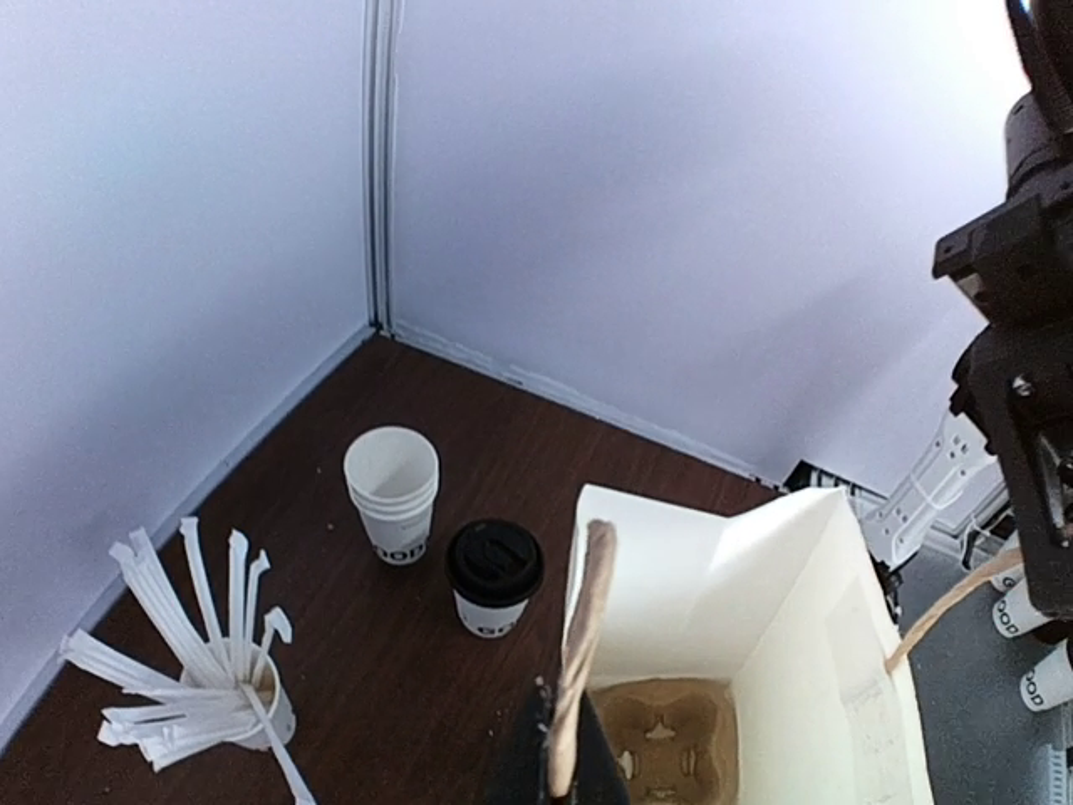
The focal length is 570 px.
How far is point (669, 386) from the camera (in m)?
0.797
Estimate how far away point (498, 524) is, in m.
0.498
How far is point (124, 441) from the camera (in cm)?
48.8
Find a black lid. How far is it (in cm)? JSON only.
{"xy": [493, 557], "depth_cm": 47.1}
